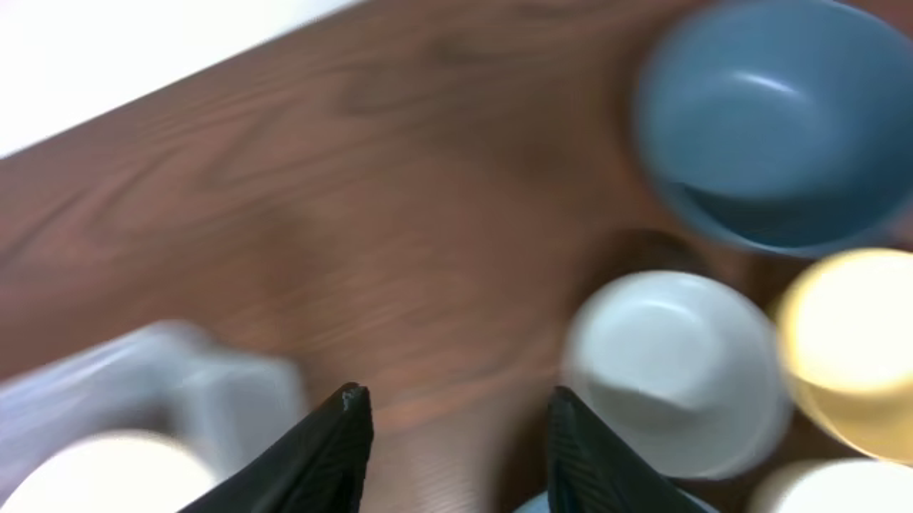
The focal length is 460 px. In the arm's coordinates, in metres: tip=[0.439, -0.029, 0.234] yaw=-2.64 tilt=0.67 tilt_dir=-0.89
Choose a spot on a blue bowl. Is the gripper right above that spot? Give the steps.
Blue bowl: at (775, 106)
Spot straight below the gripper: (501, 379)
Gap right in the picture ≈ 0.205 m
Gap up in the picture ≈ 0.198 m
Picture right, in the arm's axes = (cos(yaw), sin(yaw)) = (cos(-2.64), sin(-2.64)) = (-0.877, -0.481)
Picture up, in the arm's axes = (-sin(yaw), cos(yaw)) = (0.481, -0.877)
Move = gap right · picture right + gap up · picture up = 0.205 · (-0.877, -0.481) + 0.198 · (0.481, -0.877) = (-0.085, -0.272) m
Target = tip + move = (0.439, -0.029) + (-0.085, -0.272) = (0.354, -0.301) m
Distance to move = √((-0.085)² + (-0.272)²) = 0.285 m
Lined up (within 0.02 m)? 0.285 ≥ 0.02, so no
